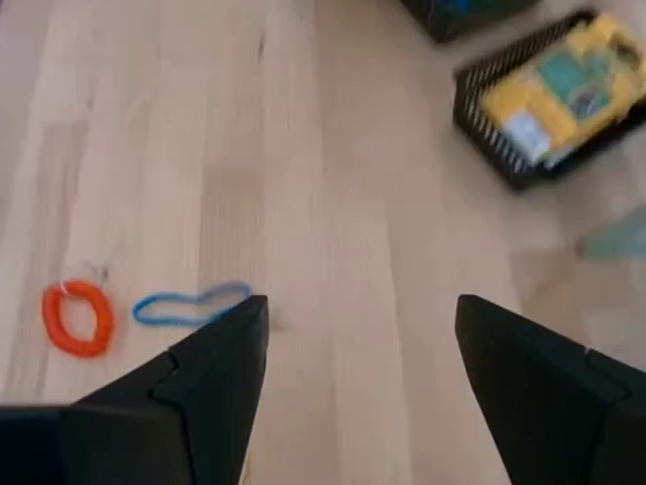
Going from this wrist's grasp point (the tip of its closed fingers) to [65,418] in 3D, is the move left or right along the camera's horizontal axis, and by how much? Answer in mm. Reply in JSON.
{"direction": "left", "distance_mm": 33}

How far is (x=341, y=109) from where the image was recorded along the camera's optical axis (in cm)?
37.1

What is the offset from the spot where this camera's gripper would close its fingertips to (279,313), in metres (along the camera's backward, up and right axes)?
(-0.199, -0.031, -0.042)

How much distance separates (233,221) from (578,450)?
11.40 inches

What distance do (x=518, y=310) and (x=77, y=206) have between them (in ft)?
1.10

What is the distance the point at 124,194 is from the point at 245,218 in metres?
0.09

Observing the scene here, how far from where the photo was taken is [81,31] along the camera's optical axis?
0.38 metres

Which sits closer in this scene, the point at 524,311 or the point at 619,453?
the point at 619,453

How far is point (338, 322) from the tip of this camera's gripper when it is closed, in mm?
203

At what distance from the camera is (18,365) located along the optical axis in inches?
11.20

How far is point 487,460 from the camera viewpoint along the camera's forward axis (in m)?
0.28

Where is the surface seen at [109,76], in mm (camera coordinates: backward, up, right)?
(-368, 140, -180)

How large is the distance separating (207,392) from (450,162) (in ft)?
1.09

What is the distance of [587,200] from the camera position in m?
0.36

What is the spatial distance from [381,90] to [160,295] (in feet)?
0.81

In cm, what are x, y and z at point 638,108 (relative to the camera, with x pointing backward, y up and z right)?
(-34.6, 10.8, 25.4)

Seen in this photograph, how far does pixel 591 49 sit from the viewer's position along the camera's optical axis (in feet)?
1.14

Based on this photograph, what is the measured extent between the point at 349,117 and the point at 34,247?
25.9cm

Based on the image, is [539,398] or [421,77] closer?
[539,398]

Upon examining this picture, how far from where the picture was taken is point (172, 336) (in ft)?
0.98

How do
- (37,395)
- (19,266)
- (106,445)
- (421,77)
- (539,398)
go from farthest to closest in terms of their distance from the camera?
(421,77) > (19,266) > (37,395) > (539,398) > (106,445)

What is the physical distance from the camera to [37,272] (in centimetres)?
30.6

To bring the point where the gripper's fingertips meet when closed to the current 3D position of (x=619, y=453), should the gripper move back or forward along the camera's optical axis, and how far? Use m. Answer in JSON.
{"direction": "back", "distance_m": 0.053}

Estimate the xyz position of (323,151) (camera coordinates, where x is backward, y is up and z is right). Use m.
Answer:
(-0.356, 0.074, 0.001)

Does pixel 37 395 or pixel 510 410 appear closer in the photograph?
pixel 510 410

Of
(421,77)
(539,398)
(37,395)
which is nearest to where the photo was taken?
(539,398)

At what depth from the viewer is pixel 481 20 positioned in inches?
15.57
